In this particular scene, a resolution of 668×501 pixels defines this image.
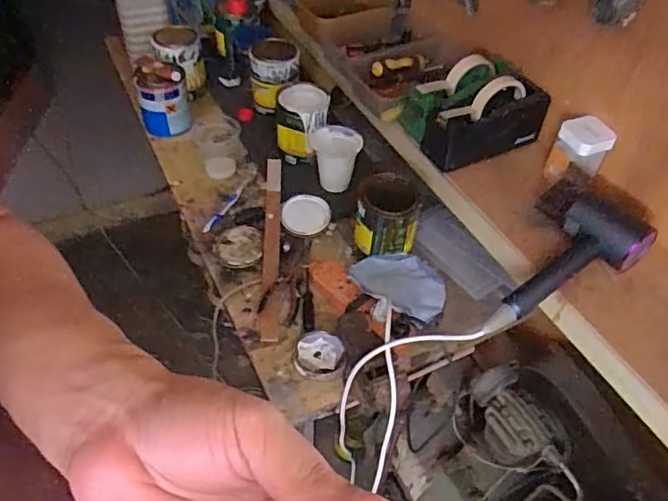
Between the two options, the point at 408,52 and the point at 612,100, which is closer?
the point at 612,100

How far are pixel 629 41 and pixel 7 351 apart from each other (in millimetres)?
879

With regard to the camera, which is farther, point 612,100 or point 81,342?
point 612,100

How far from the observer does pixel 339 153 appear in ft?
3.198

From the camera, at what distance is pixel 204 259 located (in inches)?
37.17

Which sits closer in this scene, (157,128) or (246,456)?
(246,456)

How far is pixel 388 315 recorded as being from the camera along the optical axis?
82.0cm

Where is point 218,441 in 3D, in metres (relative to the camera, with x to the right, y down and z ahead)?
(-0.041, 0.068, 0.192)

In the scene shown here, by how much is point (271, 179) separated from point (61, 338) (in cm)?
81.8

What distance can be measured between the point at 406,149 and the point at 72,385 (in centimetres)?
82.8

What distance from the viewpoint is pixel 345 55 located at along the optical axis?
105.6 cm

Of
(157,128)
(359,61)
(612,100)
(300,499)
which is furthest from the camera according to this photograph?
(157,128)

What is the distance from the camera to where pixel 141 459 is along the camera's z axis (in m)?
0.203

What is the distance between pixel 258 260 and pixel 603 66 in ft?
2.093

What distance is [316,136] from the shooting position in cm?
100.3

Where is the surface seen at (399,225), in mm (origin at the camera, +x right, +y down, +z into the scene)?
(102, -40, 850)

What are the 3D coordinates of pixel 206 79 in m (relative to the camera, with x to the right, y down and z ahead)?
(-0.297, -0.399, 1.267)

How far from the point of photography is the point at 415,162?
98.4 centimetres

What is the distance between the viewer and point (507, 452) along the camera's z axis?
36.01 inches

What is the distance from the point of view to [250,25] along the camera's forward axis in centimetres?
125.1

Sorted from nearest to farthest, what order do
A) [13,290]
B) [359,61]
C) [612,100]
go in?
[13,290] → [612,100] → [359,61]

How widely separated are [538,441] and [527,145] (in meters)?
0.495

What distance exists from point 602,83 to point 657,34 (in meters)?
0.111
